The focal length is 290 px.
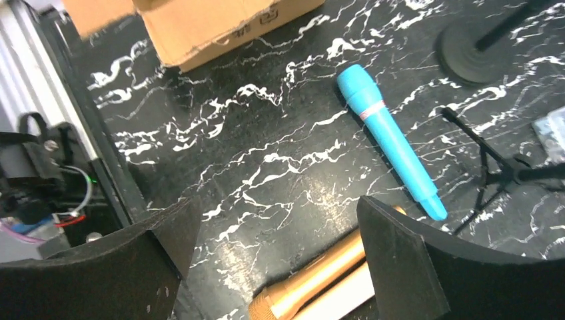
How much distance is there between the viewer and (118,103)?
16.71 inches

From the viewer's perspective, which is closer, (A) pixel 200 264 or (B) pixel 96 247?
(B) pixel 96 247

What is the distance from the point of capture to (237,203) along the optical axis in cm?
40.1

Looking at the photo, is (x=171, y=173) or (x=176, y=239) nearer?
(x=176, y=239)

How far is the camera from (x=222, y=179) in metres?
0.41

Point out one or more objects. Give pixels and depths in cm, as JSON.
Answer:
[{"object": "round-based stand", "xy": [474, 53], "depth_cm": 41.0}, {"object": "gold microphone", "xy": [313, 283], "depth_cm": 35.2}]

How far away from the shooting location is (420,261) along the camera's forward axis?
0.08 meters

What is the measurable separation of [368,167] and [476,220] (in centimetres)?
16.5

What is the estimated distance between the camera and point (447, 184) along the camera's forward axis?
402mm

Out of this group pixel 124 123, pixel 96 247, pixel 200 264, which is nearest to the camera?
pixel 96 247

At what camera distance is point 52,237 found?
39.6cm

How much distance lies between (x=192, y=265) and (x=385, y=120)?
322 mm

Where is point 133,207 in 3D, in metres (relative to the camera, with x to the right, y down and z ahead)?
(-0.209, 0.063, 0.402)

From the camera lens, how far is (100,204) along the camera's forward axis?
399mm

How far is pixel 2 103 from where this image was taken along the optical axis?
0.43m

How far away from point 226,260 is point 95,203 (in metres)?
0.20

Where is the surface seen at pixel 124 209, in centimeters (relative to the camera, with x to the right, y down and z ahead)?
(-22.2, 6.5, 40.3)

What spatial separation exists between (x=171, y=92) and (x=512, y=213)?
51.4 centimetres
